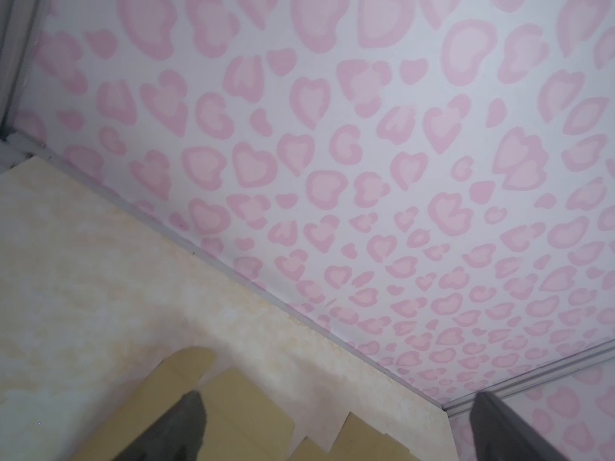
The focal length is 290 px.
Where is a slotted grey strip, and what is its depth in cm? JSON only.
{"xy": [23, 144], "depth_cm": 41.2}
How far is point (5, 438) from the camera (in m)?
0.26
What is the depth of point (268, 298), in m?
0.61
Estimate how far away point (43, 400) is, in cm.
29.1
